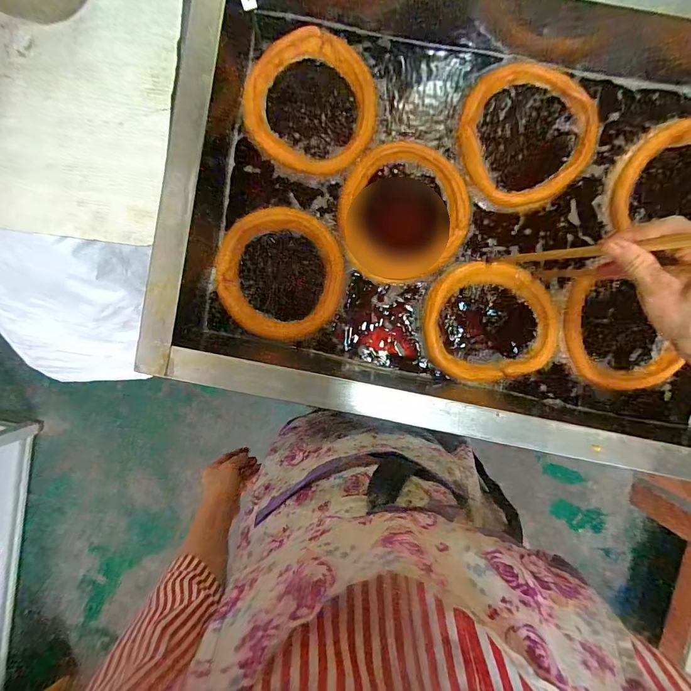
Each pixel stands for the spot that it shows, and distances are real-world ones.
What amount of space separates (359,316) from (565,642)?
0.445 meters

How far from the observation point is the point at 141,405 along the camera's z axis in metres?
1.332

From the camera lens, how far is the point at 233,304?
0.572 metres

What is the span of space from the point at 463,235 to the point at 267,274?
296 millimetres

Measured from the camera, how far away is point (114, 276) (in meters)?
0.675

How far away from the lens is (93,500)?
139.7 cm

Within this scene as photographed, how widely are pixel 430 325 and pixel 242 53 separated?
46.6 centimetres

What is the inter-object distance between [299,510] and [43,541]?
147.5 centimetres

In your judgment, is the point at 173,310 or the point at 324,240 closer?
the point at 173,310

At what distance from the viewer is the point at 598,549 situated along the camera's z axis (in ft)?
4.563

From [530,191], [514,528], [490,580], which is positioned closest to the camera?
[490,580]

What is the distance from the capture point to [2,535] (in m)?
1.368

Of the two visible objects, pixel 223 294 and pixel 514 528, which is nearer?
pixel 514 528

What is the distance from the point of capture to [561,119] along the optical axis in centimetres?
55.4

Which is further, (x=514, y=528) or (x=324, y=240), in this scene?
(x=324, y=240)

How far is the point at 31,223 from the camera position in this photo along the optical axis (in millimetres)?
536

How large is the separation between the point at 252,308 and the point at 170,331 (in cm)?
12.9

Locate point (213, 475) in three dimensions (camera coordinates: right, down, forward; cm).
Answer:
(-19.0, 18.9, 55.7)

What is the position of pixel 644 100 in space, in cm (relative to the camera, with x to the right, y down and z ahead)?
(43.0, -35.3, 55.4)

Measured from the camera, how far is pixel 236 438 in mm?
1353

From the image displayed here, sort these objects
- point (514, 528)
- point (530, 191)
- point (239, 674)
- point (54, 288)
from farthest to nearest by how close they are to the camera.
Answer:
point (54, 288)
point (530, 191)
point (514, 528)
point (239, 674)

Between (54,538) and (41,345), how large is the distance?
3.001 ft

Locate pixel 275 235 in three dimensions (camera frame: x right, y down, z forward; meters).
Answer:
(-0.105, -0.165, 0.576)
